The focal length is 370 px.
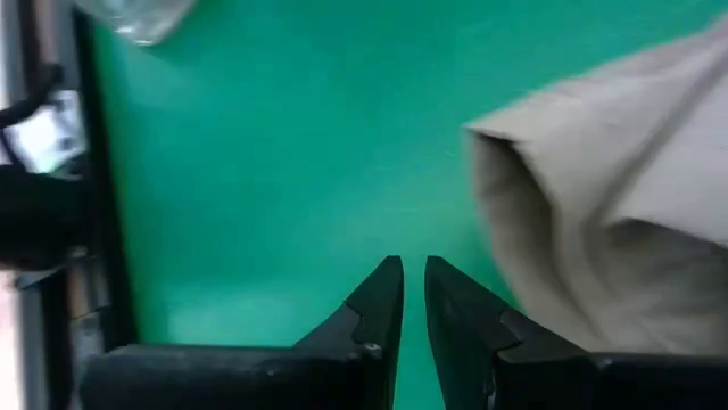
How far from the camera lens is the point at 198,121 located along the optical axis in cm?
23.7

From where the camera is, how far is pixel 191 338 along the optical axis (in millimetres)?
206

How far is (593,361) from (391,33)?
0.658 feet

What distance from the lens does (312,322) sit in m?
0.187

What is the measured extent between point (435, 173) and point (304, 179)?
72 mm

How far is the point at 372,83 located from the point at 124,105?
188mm

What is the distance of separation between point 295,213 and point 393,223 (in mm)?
55

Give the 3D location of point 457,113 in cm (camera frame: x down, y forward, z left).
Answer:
(-4.7, 18.2, -4.5)

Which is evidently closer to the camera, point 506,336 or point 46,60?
point 506,336

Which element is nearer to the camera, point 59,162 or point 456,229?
point 456,229

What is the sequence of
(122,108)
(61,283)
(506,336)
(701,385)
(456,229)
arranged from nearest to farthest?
(701,385)
(506,336)
(456,229)
(61,283)
(122,108)

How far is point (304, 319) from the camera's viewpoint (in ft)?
0.617

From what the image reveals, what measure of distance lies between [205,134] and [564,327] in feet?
0.728

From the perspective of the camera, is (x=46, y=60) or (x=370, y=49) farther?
(x=46, y=60)

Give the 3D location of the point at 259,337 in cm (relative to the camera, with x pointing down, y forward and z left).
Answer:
(6.8, 19.4, 5.7)

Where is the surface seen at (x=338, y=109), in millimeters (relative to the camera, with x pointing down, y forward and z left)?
(-55, 204, 16)

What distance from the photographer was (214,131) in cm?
23.1

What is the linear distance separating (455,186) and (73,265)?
0.728ft

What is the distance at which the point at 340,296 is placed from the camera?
0.605 ft

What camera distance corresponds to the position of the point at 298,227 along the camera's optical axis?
0.653 ft

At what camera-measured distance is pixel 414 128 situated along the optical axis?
18.8 centimetres

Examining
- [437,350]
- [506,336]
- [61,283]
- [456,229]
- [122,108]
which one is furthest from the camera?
[122,108]

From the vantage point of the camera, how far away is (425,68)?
192mm
